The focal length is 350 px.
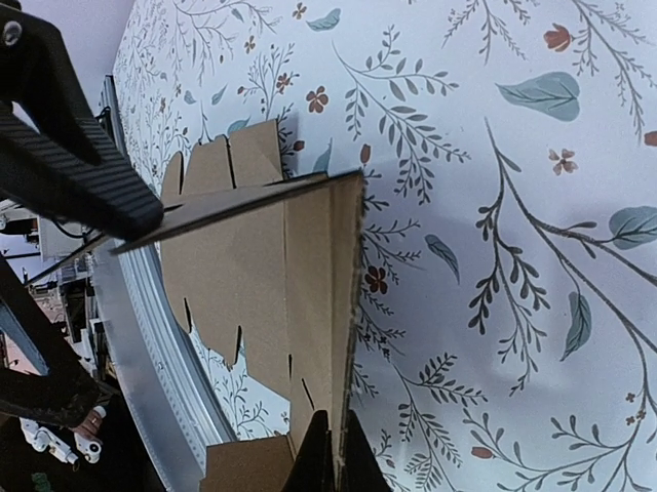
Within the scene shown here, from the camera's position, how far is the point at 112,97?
0.542m

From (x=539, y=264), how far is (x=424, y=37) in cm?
11.1

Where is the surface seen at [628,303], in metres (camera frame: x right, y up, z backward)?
(0.108, -0.022, -0.093)

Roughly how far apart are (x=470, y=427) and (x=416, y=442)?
0.114ft

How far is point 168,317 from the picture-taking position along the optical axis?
38.8cm

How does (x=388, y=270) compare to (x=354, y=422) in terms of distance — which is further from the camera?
(x=388, y=270)

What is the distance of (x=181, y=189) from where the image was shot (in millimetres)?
318

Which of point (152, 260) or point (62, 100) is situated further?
point (152, 260)

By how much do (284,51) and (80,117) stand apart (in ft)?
0.570

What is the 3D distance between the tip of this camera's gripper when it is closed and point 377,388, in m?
0.091

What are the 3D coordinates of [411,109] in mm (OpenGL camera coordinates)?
(37, 61, -148)

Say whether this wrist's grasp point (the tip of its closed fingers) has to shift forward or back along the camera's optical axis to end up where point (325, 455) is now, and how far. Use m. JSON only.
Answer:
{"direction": "back", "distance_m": 0.023}

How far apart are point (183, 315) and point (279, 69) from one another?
10.27 inches

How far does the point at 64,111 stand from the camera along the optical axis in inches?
2.28

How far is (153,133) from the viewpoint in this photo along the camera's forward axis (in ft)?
1.214

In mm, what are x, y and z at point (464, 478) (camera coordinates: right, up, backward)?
(69, -120, -143)

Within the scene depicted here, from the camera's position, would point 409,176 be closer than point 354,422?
No

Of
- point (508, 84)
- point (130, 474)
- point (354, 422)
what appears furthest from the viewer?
point (130, 474)

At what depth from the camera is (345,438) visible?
74mm

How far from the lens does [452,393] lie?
0.147 metres

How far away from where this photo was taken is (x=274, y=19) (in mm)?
206

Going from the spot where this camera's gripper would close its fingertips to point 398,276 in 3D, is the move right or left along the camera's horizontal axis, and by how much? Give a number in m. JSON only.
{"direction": "right", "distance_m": 0.031}

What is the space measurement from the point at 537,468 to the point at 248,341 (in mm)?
206

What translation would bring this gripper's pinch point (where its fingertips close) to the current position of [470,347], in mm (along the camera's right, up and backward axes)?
(60, 7, -47)

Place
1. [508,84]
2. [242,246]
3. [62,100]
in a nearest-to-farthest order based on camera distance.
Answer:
[62,100] → [508,84] → [242,246]

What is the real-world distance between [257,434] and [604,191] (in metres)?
0.302

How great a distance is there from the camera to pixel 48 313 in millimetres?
2677
